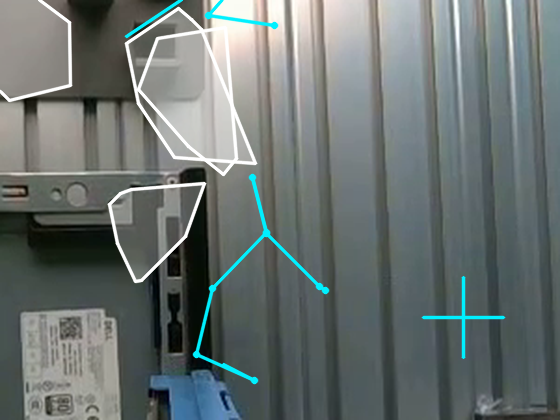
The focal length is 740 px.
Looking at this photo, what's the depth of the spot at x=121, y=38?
19.3 inches
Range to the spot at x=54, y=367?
12.4 inches
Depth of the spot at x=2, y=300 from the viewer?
12.3 inches
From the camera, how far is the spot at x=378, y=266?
20.7 inches
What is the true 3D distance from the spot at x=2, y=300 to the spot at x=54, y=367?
1.5 inches
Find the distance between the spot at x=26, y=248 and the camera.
12.4 inches
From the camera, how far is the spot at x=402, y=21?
21.6 inches
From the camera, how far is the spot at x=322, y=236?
20.4 inches
